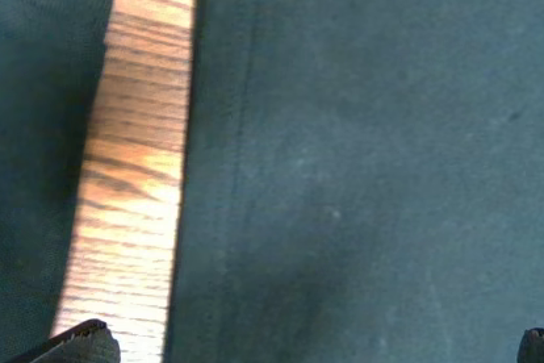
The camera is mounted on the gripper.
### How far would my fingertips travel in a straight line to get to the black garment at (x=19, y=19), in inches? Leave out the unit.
4.9

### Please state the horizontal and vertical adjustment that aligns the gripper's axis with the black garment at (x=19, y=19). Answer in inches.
left 3.4 / up 2.5

